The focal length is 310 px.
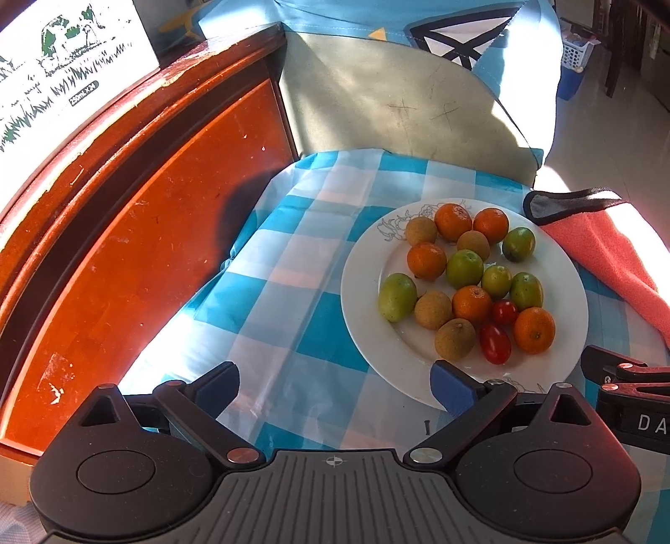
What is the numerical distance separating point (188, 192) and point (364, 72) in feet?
0.717

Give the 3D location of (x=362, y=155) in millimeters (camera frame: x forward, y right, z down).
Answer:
(353, 32, -164)

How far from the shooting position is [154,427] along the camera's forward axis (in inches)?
3.24

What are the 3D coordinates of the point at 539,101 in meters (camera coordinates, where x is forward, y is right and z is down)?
(0.222, 0.206, -0.191)

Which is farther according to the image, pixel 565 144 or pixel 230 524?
pixel 565 144

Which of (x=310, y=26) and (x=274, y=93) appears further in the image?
(x=274, y=93)

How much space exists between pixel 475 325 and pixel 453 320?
0.018 meters

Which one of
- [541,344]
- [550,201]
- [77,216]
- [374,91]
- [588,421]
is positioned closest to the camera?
[588,421]

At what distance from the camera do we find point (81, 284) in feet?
0.537

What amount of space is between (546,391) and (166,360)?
0.300 metres

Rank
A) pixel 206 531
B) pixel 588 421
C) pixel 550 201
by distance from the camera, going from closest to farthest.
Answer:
pixel 206 531
pixel 588 421
pixel 550 201

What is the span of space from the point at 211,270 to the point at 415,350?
0.210 metres

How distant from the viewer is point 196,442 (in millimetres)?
65

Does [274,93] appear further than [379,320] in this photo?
Yes

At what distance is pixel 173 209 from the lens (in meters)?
0.231

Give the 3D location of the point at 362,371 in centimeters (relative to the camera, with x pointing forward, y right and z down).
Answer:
(21.3, 1.8, 5.7)

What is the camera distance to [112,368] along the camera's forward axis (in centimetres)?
20.1

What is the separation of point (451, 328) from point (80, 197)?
25.0cm

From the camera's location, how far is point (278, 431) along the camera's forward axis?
196mm

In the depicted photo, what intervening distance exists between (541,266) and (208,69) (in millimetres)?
324

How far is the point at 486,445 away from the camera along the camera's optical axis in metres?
0.060

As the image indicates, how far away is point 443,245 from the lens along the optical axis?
0.833 ft

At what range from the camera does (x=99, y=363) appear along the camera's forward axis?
7.38 inches
